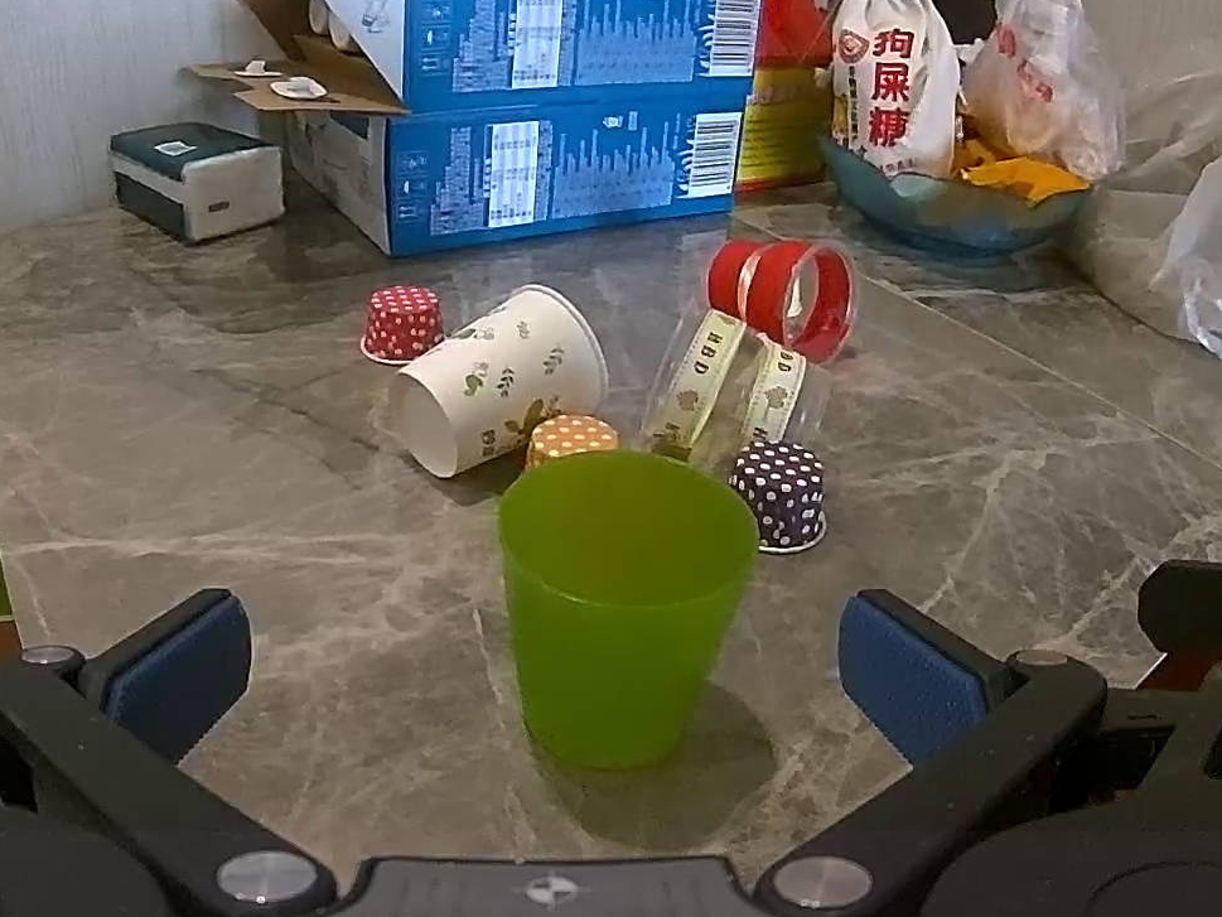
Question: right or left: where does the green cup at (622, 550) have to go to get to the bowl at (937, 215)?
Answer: right

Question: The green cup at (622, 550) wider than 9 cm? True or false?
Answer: False.

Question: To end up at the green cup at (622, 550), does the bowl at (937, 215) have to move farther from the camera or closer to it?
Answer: closer

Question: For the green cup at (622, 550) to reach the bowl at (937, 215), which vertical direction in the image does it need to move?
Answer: up

